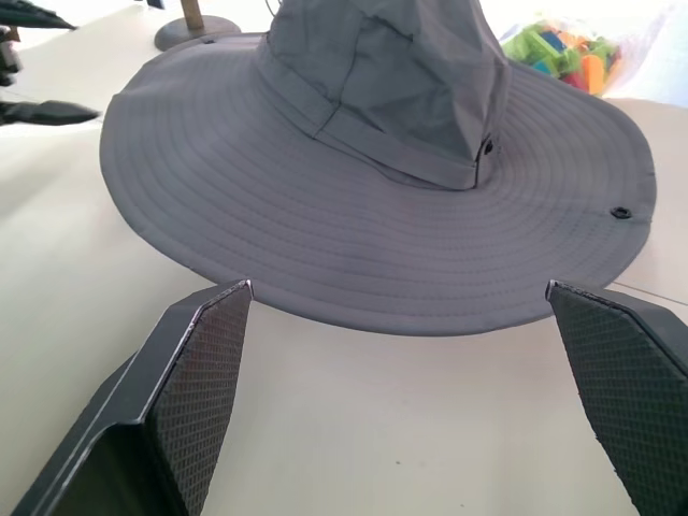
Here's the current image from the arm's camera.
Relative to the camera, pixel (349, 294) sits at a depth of 16 centimeters.
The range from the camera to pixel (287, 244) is 17 centimeters.
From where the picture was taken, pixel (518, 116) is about 27 centimeters away.
